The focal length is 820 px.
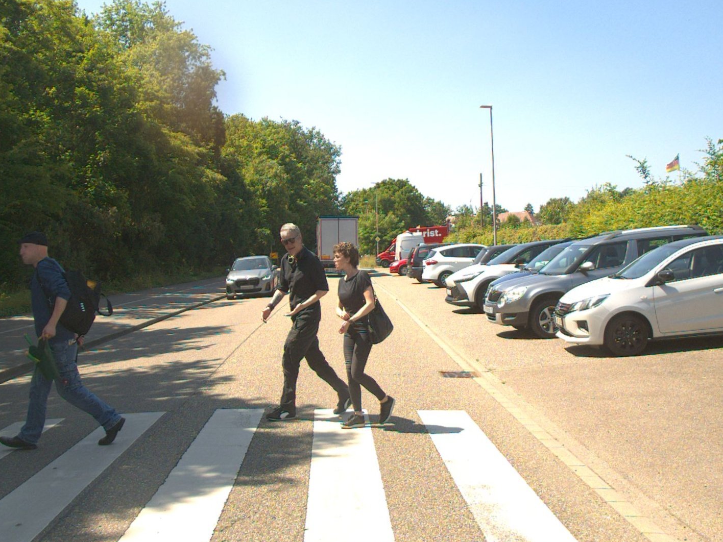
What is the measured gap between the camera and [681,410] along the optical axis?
7790 millimetres

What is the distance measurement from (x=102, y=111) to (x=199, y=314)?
17385mm

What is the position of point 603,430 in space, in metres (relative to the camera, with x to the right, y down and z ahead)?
(2.12, 1.33, 7.27)

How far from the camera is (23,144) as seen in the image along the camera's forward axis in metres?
30.2

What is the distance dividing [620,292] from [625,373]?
1.94 meters

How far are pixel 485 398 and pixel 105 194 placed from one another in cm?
2946

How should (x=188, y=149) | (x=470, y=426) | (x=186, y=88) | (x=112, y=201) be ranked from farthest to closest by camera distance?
1. (x=186, y=88)
2. (x=188, y=149)
3. (x=112, y=201)
4. (x=470, y=426)

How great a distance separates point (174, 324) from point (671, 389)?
1394 centimetres

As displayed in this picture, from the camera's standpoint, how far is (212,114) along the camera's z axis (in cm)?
6988

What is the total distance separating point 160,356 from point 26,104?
855 inches

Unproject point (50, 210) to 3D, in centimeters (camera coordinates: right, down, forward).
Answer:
(-1088, -204, 2864)

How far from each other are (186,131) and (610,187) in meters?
34.9

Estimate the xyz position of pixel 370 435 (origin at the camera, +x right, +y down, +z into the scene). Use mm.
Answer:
(80, 1360, 7190)

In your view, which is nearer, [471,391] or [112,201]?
[471,391]

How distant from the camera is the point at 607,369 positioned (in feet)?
33.5

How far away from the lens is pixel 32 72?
94.8ft

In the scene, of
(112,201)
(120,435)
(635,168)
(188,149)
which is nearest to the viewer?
(120,435)

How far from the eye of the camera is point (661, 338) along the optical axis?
11586mm

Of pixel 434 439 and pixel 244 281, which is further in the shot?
pixel 244 281

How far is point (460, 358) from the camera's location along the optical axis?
1271 cm

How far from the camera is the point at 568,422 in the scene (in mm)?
7637

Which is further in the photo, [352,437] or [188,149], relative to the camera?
[188,149]

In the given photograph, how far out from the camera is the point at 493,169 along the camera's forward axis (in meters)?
42.8
